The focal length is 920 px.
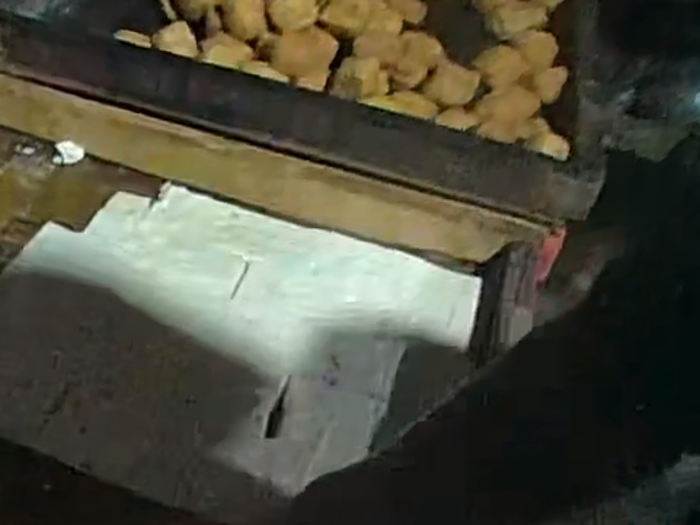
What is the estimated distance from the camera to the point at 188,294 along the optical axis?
72.3 cm

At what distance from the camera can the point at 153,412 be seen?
2.088 feet

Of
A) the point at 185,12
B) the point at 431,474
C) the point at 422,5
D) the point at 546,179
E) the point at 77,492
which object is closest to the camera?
the point at 77,492

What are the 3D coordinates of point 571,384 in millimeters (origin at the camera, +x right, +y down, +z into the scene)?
(162, 91, 708)

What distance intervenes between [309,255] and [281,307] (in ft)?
0.22

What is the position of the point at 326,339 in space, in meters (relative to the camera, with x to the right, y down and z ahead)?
(-0.018, 0.059, 0.711)

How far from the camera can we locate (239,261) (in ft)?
2.49

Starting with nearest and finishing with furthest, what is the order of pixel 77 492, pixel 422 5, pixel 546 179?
pixel 77 492 < pixel 546 179 < pixel 422 5

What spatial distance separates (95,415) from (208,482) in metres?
0.09

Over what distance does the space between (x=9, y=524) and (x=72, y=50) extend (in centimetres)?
46.5

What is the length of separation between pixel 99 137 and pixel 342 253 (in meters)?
0.26

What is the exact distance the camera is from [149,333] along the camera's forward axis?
0.68 metres

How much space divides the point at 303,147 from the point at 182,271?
16.4cm

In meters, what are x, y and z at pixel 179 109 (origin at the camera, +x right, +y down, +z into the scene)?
(-0.157, -0.141, 0.842)

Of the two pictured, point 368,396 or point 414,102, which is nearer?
point 368,396

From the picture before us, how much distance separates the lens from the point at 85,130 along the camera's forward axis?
848 mm

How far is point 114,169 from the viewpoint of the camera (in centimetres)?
83.5

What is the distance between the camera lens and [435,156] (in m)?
0.82

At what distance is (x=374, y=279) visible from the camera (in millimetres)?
769

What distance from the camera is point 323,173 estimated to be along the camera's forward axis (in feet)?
2.69

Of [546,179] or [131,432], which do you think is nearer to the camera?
[131,432]

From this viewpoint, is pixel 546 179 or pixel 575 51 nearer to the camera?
pixel 546 179

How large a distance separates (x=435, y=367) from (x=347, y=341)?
6.9cm
